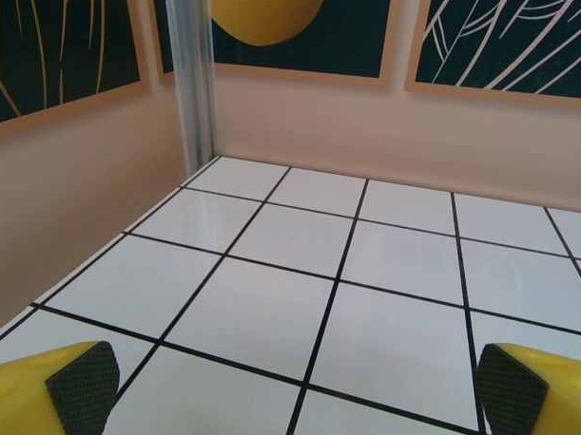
Tell me which of the spot at pixel 530,173 and the spot at pixel 544,230 is more distant from the lens.
1: the spot at pixel 544,230
2: the spot at pixel 530,173
2
What depth does the camera see the metal post at 194,79 at?
1: 31.4 inches
2: 19.5 inches
2
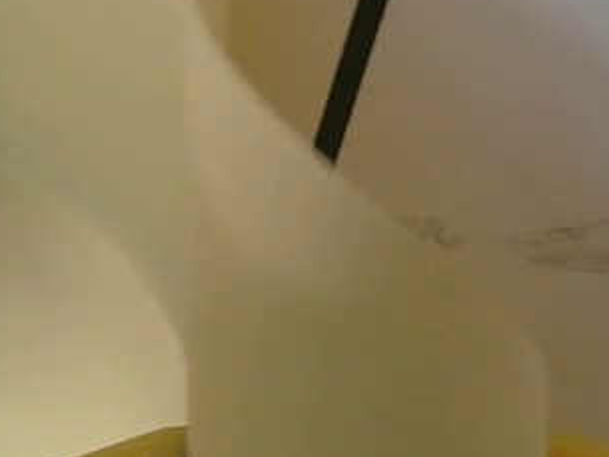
Tell me which of the paper at 348,344 and the spot at pixel 176,222 is more distant from the lens.
1: the spot at pixel 176,222
2: the paper at 348,344
1
What depth does the camera see the spot at pixel 522,46 at?
1: 7.3 inches
2: 15.4 inches
3: 3.4 inches
3
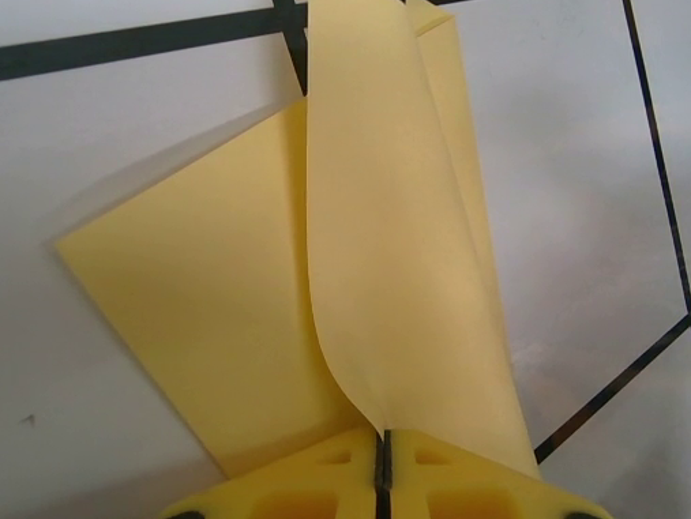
What depth does the camera see the paper at 216,322 at?
1: 3.2 inches
2: 4.8 inches
1
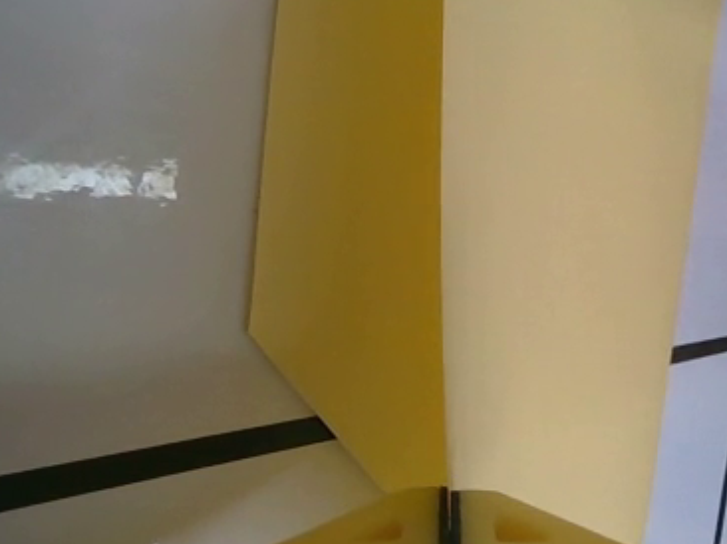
What depth does the camera see the paper at 503,118 at?
1: 37.6 inches
2: 9.3 inches
3: 4.6 inches
4: 18.7 inches
3
